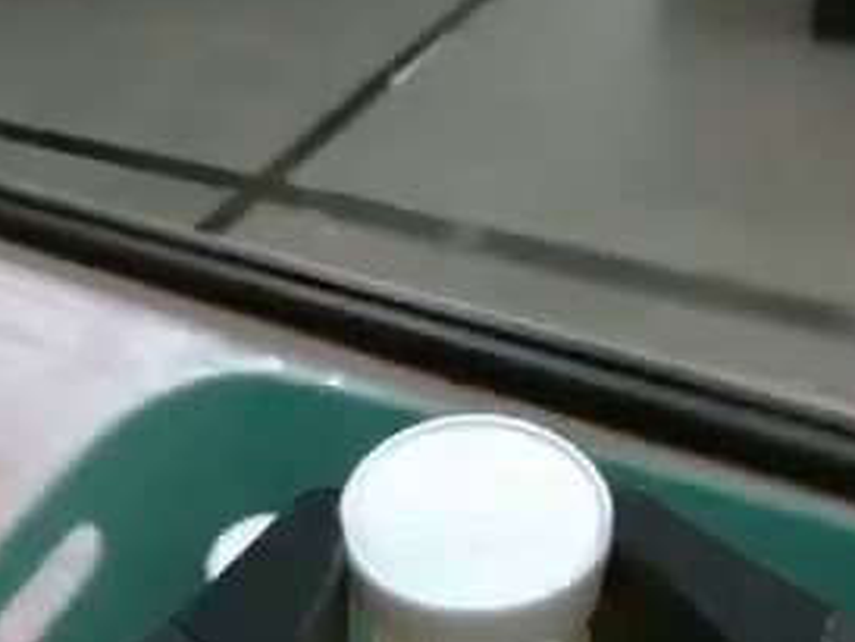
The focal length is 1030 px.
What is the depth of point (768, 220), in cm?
178.3
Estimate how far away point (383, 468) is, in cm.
9.7
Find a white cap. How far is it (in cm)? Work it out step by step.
Position in the image: (474, 502)
Opposite edges: (346, 540), (609, 540)
Size in pixels = 609 - 346 = 263 px
Actual size ~ 2.3 cm
Distance from the camera = focal length * actual size / size in pixels = 1030 * 2.3 / 263 = 9.0 cm
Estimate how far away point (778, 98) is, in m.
2.075
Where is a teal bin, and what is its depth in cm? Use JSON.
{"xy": [245, 440], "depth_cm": 26.1}
